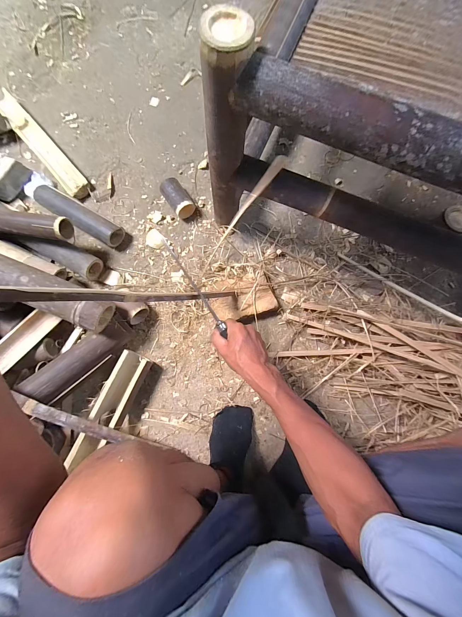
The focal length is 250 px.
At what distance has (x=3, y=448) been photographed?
8.13 inches

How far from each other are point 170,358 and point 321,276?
1.546 feet

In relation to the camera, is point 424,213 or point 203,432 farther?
point 424,213

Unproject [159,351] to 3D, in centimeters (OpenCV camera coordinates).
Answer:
(-19.5, 11.6, 67.5)

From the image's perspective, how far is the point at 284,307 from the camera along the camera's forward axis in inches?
26.56

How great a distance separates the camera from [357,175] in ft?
2.468

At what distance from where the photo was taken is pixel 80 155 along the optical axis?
0.776 m

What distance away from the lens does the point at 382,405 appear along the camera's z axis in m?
0.644

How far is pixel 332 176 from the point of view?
74.7 cm

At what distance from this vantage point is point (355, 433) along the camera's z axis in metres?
0.622

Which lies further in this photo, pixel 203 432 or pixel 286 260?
pixel 286 260

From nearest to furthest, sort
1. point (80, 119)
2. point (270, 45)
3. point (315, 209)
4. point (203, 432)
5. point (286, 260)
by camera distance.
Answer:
point (270, 45), point (315, 209), point (203, 432), point (286, 260), point (80, 119)

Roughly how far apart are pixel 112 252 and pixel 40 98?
1.950ft

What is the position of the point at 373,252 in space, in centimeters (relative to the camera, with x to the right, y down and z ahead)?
(40.4, -15.9, 70.6)

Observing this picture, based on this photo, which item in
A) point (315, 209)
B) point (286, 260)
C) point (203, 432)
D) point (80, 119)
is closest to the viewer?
point (315, 209)

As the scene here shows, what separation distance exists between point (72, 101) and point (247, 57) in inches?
32.43

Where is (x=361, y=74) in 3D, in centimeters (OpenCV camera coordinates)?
(17.3, -31.1, 33.0)

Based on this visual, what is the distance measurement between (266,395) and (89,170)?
835 mm

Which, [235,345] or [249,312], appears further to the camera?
[249,312]

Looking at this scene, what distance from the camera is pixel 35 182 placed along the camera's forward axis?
72.9 centimetres

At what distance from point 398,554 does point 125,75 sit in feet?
4.186

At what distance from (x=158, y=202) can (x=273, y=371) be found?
617mm

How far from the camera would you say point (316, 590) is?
197 millimetres
